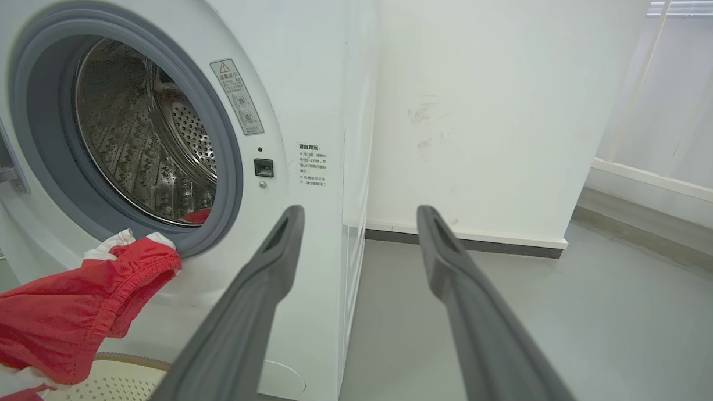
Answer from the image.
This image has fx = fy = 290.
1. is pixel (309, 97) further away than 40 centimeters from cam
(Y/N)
N
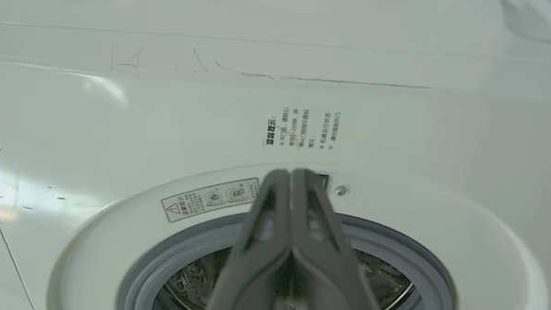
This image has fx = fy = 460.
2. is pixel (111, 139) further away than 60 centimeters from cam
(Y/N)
N
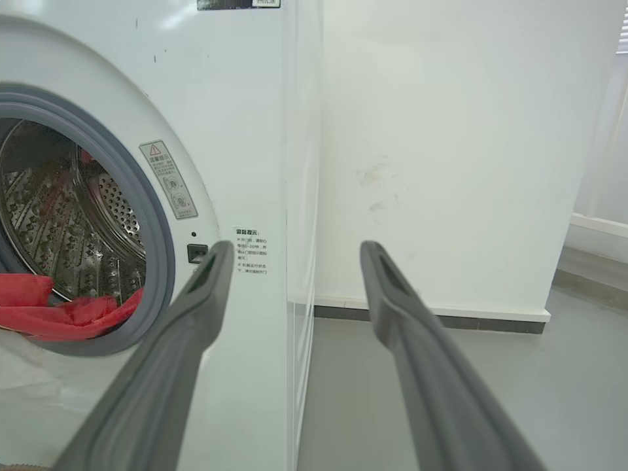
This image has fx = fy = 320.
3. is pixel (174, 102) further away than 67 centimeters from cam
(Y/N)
N
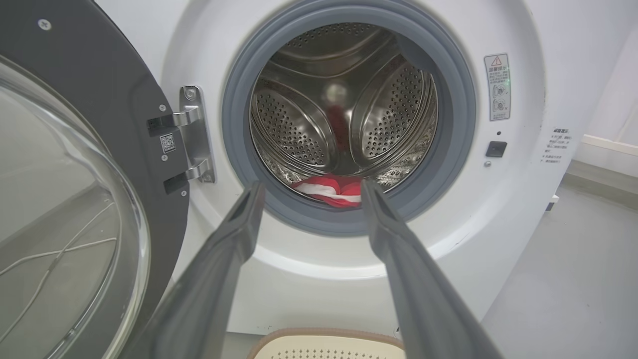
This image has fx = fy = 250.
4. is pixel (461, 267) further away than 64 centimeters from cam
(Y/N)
N
